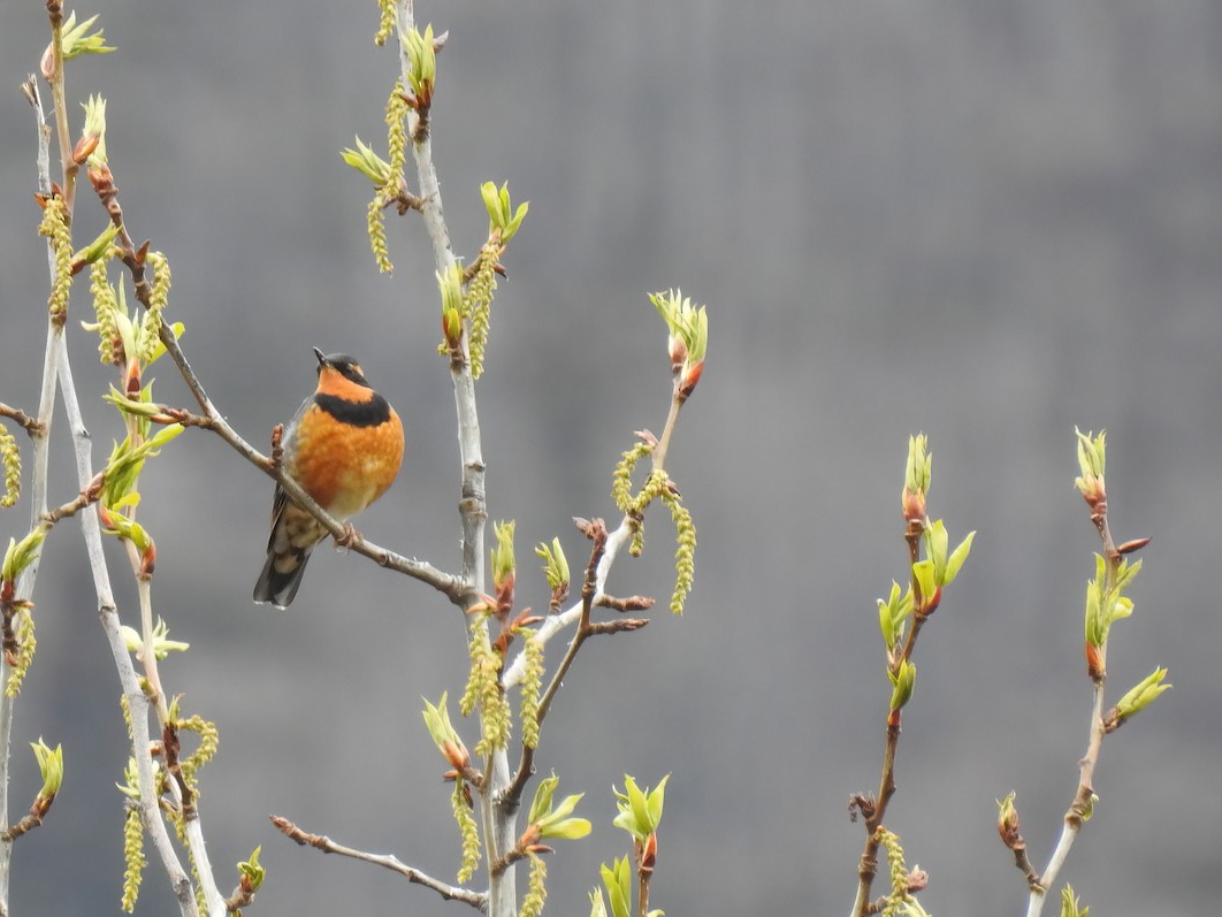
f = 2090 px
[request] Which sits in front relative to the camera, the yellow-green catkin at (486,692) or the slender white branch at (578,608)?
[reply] the yellow-green catkin
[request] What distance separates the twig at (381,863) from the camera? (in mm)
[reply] around 1704 mm
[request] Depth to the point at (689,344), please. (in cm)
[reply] around 175.5 cm
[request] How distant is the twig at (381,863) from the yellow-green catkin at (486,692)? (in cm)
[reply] around 34.6 cm
